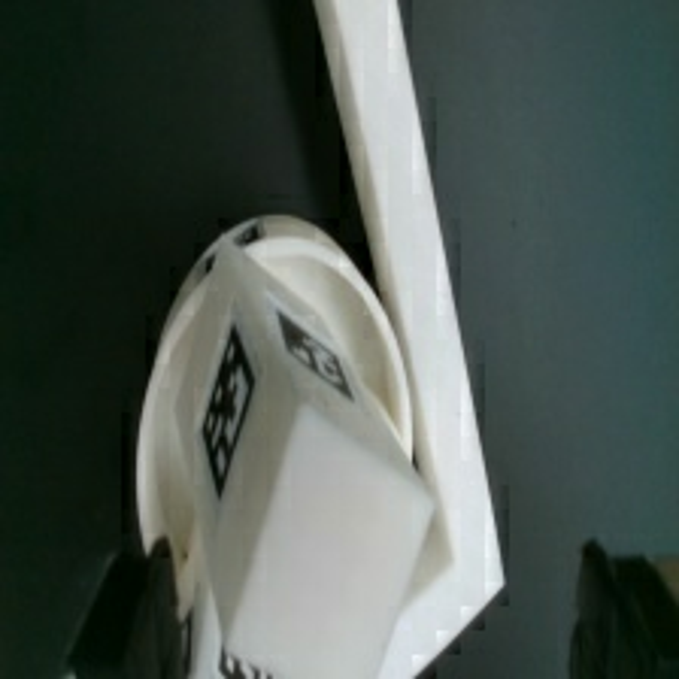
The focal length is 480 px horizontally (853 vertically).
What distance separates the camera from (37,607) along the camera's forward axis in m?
0.191

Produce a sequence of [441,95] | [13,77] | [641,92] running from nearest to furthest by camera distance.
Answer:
[13,77], [441,95], [641,92]

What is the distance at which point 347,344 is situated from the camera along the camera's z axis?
7.70 inches

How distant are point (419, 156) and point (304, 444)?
96mm

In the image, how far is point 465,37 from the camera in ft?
0.663

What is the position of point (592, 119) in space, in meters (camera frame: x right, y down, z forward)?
(0.115, -0.056, 0.222)

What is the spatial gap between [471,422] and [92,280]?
150mm

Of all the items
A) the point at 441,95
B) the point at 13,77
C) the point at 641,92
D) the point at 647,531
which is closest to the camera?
the point at 13,77

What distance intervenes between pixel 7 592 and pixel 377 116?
17.6cm

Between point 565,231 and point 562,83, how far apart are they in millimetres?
38

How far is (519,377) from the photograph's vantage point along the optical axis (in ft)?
0.764

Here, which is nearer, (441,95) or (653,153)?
(441,95)

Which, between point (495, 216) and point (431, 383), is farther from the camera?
point (495, 216)

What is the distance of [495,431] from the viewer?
0.234m

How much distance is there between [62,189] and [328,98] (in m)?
0.100

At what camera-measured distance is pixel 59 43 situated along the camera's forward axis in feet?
0.545

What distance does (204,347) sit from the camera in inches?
5.49

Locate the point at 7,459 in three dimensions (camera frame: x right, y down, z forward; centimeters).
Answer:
(-12.7, 2.7, 18.1)

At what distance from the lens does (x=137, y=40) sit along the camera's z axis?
17.2cm

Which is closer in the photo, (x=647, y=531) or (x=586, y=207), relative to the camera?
(x=586, y=207)

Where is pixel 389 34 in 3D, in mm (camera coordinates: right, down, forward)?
(15, -57, 163)

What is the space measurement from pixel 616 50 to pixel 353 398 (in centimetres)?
17.8

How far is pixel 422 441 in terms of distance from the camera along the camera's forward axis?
0.642ft
